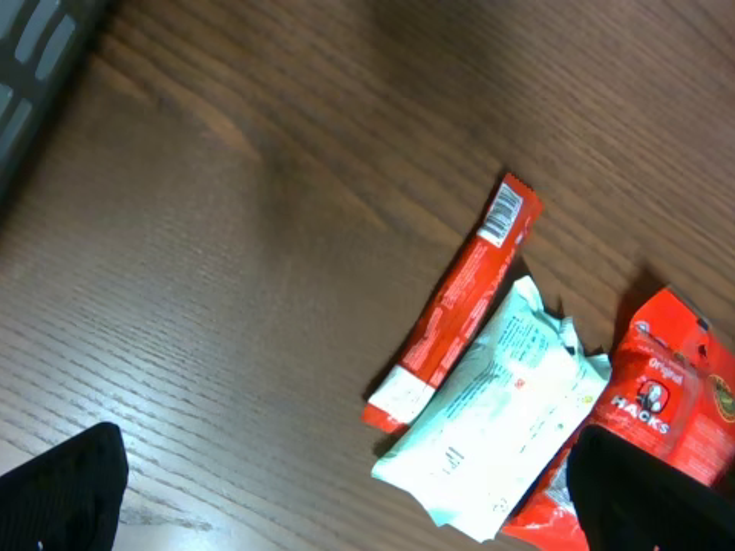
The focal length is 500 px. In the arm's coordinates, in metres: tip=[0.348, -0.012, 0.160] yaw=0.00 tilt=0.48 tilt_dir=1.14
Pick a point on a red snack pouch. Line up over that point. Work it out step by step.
Red snack pouch: pixel (454, 314)
Going straight down, the gripper lands at: (271, 334)
Gap right in the picture ~ 0.096 m
Gap up in the picture ~ 0.011 m
Picture right, in the arm's axes = (cos(yaw), sin(yaw)) = (cos(0.00), sin(0.00)) = (1.000, 0.000)
Picture up, in the arm's axes = (-sin(yaw), cos(yaw)) = (0.000, 1.000)
Move = gap right * picture right + gap up * picture up = 0.096 * (1.000, 0.000) + 0.011 * (0.000, 1.000) = (0.096, 0.011) m
Goal = tip + move = (0.348, -0.012) + (0.096, 0.011) = (0.444, -0.001) m
Distance to move = sqrt(0.096**2 + 0.011**2) = 0.097 m
Lined up before the move (within 0.02 m)? 0.097 >= 0.02, so no
